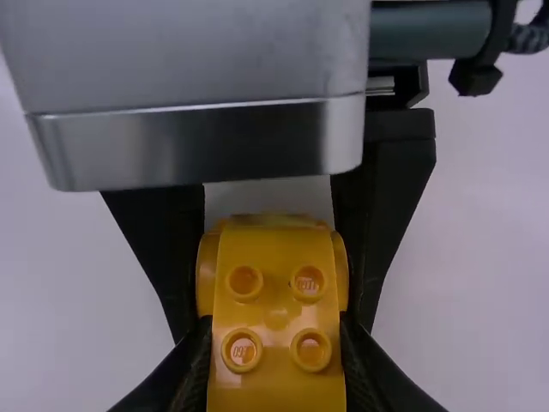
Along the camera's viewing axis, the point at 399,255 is 15.7 cm out.
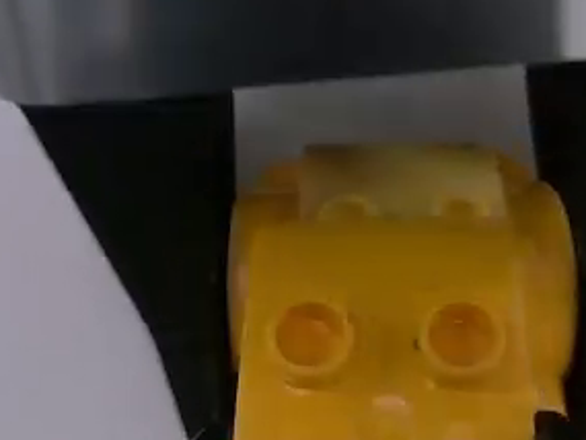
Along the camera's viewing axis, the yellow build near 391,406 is 8.9 cm out.
